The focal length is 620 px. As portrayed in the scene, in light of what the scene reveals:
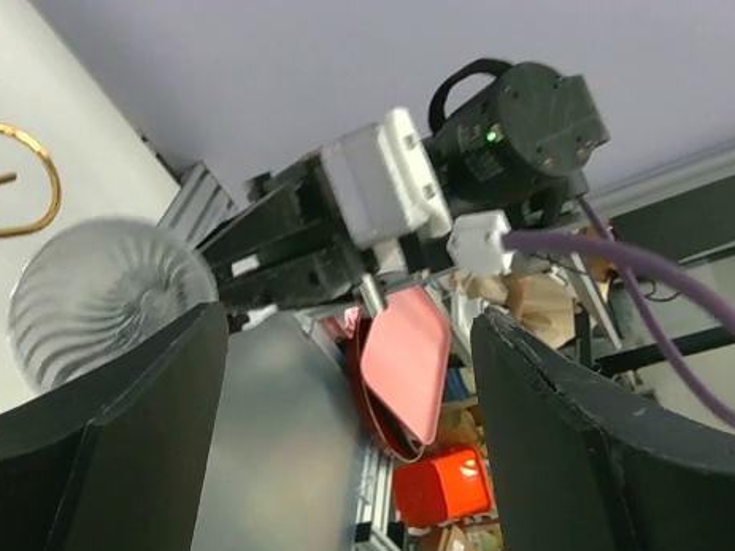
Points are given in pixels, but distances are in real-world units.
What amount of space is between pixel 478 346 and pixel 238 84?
72.0 centimetres

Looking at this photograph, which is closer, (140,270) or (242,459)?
(140,270)

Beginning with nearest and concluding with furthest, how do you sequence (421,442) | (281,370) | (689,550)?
(689,550) → (281,370) → (421,442)

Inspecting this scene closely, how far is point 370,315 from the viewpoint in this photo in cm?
28.6

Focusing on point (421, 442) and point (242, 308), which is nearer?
point (242, 308)

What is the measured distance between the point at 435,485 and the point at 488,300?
4.125 feet

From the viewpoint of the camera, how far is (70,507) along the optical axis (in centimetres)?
7.0

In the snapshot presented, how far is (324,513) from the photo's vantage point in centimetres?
87.2

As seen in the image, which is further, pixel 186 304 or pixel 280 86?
pixel 280 86

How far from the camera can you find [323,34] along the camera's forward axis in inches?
28.61

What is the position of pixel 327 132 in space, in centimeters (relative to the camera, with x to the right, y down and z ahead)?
(-5.3, -19.0, 81.8)

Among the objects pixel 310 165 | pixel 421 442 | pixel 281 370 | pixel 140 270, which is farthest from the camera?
pixel 421 442

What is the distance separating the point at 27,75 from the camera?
0.646m

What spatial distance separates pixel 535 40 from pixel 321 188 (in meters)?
0.530

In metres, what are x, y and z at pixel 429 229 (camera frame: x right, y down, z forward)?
(0.022, -0.017, 0.229)

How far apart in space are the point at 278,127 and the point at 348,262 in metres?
0.593

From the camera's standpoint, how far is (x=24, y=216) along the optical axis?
589mm

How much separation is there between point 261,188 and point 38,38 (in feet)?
1.703

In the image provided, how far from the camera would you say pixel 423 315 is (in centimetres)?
124.0

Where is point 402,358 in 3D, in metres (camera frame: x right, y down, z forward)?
(0.061, 0.147, 1.124)

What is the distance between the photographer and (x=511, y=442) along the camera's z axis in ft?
0.379

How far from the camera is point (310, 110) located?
0.798 metres

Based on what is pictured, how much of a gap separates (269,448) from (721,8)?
0.729 metres
